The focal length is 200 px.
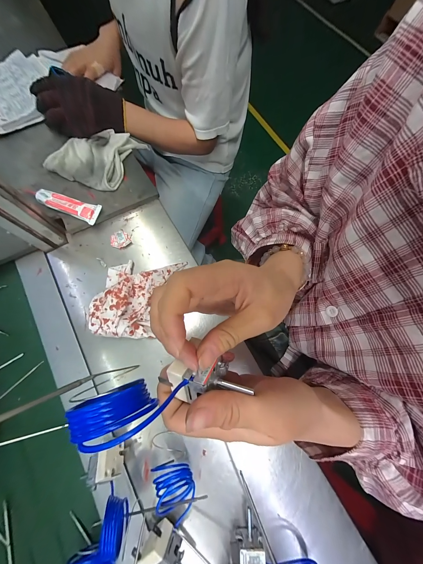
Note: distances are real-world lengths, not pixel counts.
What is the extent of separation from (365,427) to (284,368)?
0.212 m

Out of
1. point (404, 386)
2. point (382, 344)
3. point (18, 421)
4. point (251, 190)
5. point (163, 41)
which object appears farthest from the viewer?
point (251, 190)

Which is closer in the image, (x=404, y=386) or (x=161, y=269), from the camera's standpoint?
(x=404, y=386)

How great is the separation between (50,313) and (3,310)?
0.074m

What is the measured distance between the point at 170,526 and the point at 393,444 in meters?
0.255

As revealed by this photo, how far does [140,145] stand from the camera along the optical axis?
16.45 inches

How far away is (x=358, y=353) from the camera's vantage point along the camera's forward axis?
20.4 cm

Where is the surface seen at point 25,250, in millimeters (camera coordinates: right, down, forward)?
(-317, -53, 338)

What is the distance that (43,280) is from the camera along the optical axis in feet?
1.098

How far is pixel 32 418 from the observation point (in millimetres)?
295

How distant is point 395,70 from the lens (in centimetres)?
14.3

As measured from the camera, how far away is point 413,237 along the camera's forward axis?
16.3 cm

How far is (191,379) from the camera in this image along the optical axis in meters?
0.127

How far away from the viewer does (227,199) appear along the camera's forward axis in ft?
4.026

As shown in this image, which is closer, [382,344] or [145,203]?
[382,344]

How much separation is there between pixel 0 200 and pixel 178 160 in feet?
1.541

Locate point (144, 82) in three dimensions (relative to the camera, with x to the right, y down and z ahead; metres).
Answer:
(-0.157, -0.465, 0.463)

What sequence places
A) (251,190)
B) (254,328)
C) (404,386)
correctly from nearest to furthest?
(254,328) < (404,386) < (251,190)

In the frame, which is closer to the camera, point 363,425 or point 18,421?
point 363,425

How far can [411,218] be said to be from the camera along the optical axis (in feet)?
0.521

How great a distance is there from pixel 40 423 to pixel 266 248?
0.412 metres

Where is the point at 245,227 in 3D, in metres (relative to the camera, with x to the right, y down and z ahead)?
(0.051, -0.081, 0.296)

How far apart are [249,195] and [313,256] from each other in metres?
1.162
